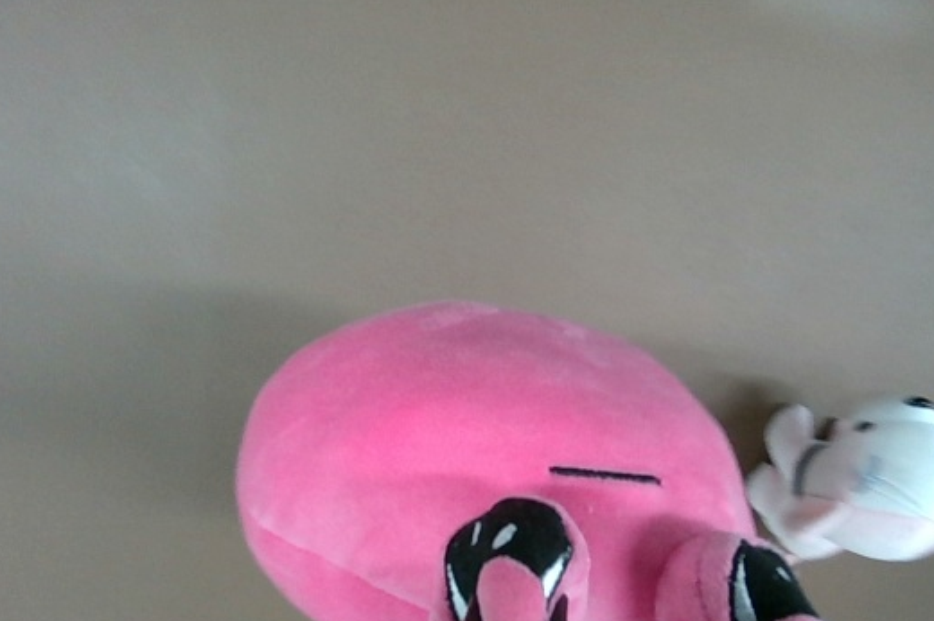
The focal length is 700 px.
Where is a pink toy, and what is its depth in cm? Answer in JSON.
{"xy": [444, 454], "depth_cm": 19.5}
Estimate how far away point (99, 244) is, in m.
0.467
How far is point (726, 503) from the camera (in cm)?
20.5
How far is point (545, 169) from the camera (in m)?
0.511
